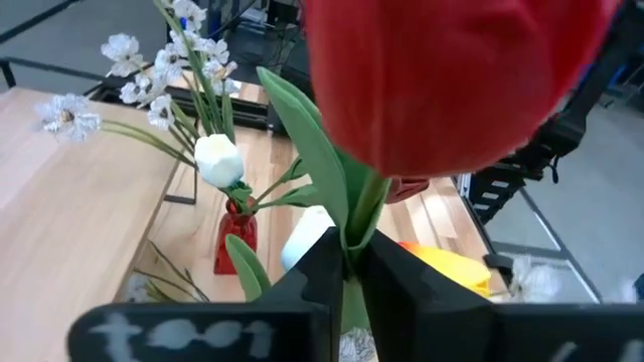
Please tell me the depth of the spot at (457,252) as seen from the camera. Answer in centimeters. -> 57.6 centimeters
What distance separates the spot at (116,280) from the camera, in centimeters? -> 24.3 centimeters
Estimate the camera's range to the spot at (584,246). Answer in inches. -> 88.2 inches
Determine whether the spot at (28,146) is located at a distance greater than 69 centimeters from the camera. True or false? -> false
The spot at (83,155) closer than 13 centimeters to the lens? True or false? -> false
